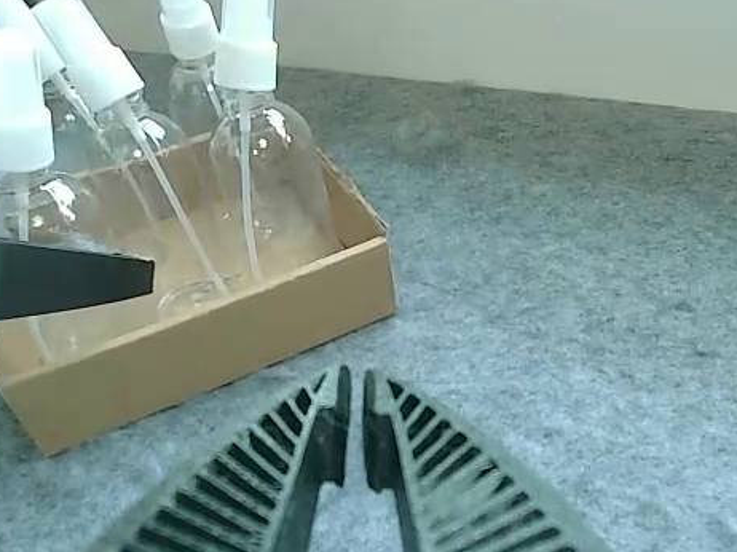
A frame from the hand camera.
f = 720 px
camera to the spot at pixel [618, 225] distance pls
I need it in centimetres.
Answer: 33.8 cm
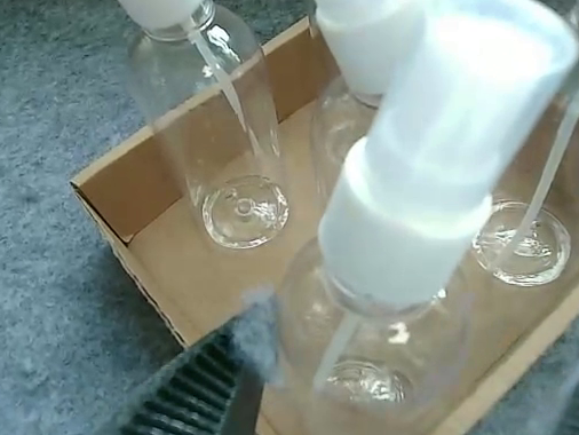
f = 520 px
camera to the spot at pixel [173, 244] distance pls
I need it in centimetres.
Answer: 22.1 cm
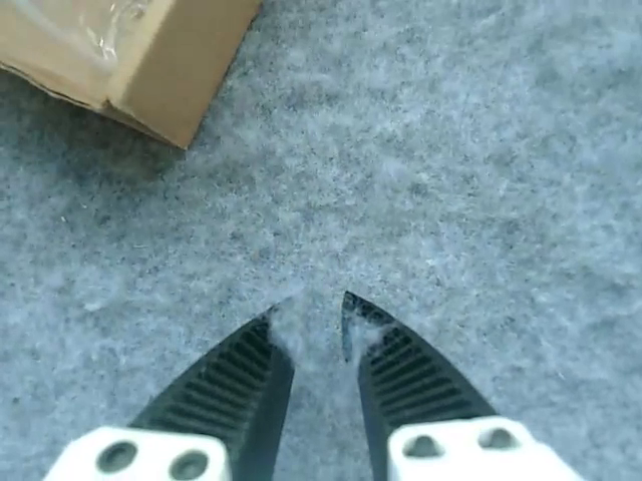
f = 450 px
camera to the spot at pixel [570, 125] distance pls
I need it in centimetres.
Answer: 12.9 cm
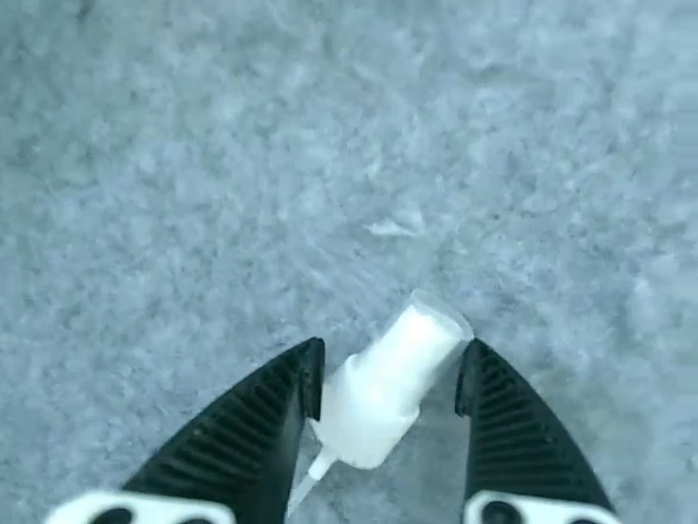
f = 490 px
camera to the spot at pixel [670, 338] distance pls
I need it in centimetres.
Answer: 11.5 cm
